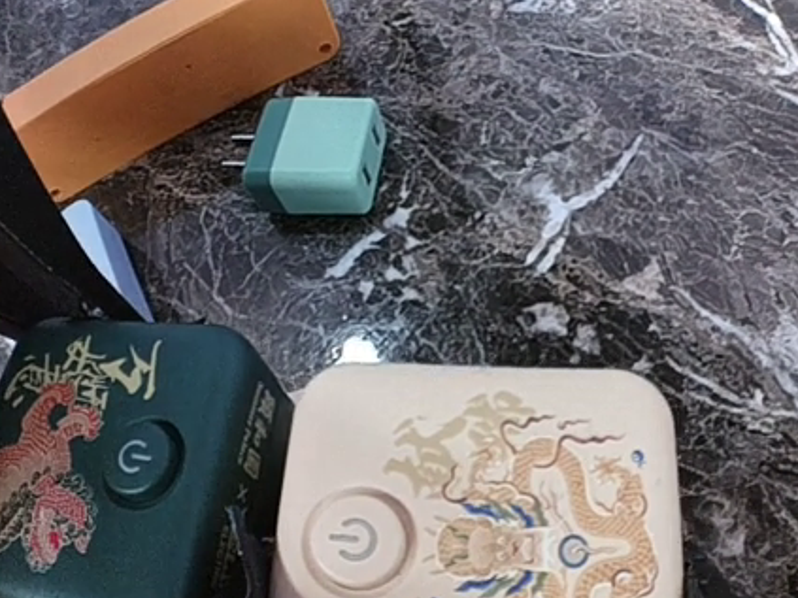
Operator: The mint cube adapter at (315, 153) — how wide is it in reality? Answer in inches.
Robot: Roughly 1.9 in.
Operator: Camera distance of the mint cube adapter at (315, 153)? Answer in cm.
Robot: Its depth is about 22.1 cm.
